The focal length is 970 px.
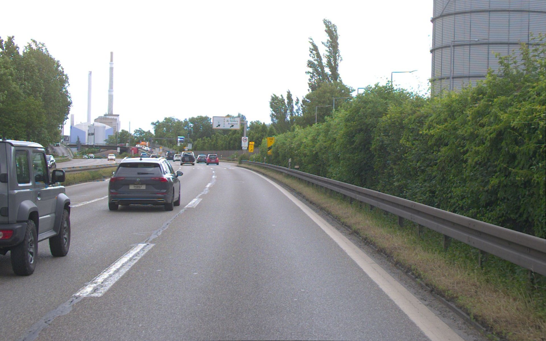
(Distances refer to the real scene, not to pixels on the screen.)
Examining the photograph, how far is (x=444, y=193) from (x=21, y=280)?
7885 millimetres

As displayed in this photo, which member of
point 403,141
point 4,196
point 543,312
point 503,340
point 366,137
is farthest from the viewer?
point 366,137

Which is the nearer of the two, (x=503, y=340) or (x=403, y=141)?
(x=503, y=340)

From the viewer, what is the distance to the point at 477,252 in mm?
11791

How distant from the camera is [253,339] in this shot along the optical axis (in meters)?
8.22

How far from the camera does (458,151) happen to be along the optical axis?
14.7 metres

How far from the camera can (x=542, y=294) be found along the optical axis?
337 inches

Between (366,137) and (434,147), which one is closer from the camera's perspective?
(434,147)

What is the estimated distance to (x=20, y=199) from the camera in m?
11.5

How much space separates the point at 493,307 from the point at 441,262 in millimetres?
3310

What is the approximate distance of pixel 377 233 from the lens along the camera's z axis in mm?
17536

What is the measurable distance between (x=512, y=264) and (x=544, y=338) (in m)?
1.96

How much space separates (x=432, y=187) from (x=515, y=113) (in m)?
6.09

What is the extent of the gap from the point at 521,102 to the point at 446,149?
15.8 feet

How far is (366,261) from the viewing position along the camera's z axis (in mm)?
14303

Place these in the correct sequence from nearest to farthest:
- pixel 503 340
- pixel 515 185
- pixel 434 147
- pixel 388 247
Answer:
pixel 503 340
pixel 515 185
pixel 388 247
pixel 434 147

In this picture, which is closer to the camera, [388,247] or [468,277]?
[468,277]

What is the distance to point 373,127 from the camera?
85.3 ft

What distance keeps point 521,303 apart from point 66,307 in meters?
4.46

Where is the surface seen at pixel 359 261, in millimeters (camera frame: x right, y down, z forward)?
(1302, 1372, 14300)

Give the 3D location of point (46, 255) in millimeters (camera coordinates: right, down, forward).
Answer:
(-3060, 1198, 13251)

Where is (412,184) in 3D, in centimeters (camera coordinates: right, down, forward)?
(285, 35, 1964)

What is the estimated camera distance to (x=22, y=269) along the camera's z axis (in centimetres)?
1134
